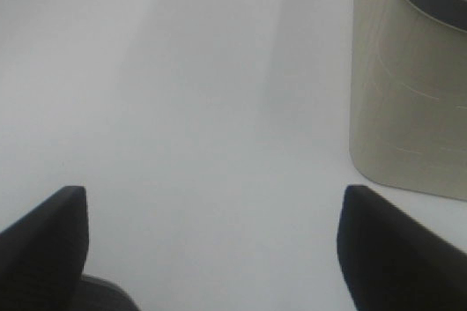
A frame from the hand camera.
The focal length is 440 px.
1. how far forward must the claw go to be level with the beige basket at <425, 83>
Give it in metres. Return JSON.
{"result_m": 0.159}
2. Does reaching the beige basket at <425, 83> mean moving the hand left or right? Return JSON.
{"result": "right"}
